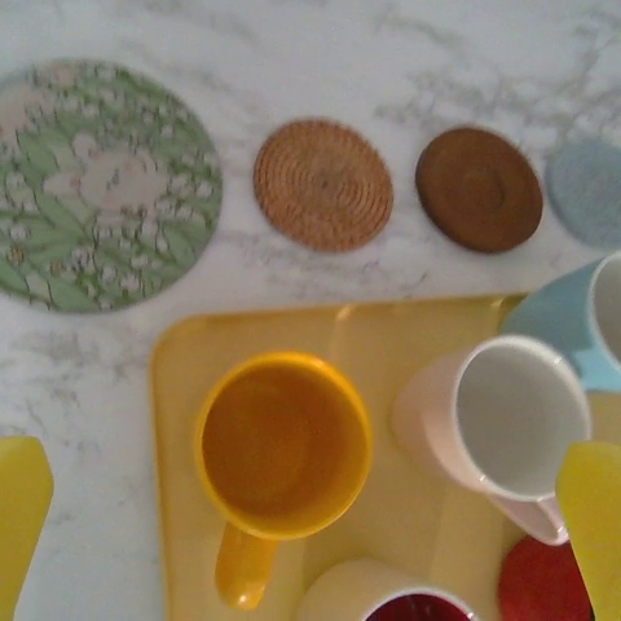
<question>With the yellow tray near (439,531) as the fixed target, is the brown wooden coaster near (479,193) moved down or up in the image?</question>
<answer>Down</answer>
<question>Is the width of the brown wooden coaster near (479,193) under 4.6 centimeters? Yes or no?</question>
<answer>No</answer>
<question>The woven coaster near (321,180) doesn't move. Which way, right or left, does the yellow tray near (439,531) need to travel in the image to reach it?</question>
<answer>Left</answer>
